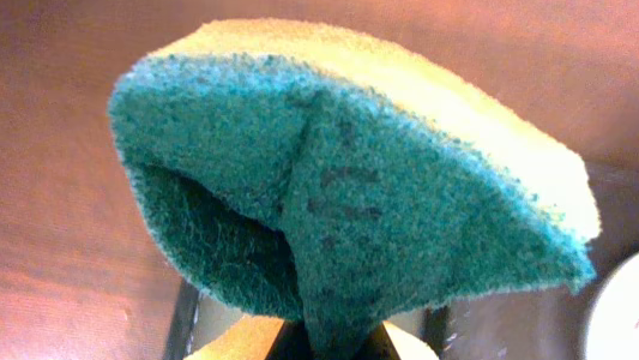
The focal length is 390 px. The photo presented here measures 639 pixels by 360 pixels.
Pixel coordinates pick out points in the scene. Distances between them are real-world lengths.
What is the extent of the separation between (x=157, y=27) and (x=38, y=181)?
155 mm

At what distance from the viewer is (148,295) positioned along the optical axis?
0.990 ft

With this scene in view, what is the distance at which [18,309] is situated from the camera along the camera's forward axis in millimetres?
298

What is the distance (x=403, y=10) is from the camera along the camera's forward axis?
13.41 inches

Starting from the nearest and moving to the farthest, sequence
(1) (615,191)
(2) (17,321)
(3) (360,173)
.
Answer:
(3) (360,173)
(2) (17,321)
(1) (615,191)

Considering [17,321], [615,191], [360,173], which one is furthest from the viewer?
[615,191]

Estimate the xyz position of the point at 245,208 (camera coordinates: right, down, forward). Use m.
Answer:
(-0.013, 0.005, 0.071)

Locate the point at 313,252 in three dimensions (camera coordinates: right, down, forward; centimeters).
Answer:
(-0.1, 1.2, 6.5)

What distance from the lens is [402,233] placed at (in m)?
0.06

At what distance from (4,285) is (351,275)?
34.1cm

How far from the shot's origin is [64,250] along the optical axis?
30.4 cm

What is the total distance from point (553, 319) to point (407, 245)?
0.32 metres

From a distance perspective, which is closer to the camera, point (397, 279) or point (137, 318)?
point (397, 279)

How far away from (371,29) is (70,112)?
0.26 m

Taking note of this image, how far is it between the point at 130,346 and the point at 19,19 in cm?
27.9

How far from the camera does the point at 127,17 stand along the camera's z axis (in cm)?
33.1

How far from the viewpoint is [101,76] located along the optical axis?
0.32 m

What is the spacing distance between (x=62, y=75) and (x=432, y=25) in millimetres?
314

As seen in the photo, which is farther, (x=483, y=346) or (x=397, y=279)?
(x=483, y=346)

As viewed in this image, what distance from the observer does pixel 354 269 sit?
65mm

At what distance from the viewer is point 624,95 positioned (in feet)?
1.11

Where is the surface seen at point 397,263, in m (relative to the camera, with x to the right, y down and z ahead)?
(0.013, 0.014, 0.065)

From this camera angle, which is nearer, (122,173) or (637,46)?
(122,173)
